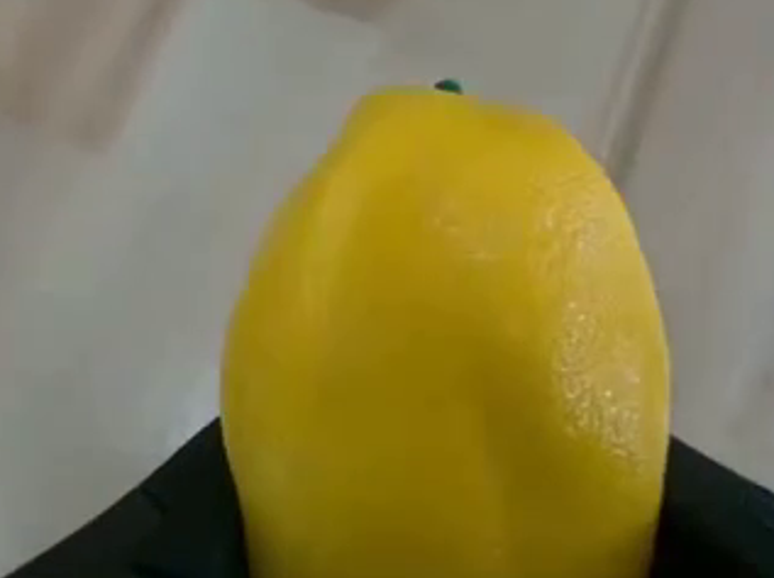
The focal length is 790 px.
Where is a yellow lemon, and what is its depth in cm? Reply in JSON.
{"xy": [445, 398], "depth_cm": 7.0}
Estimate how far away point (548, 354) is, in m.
0.070
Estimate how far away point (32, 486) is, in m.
0.155
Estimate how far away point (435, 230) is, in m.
0.072
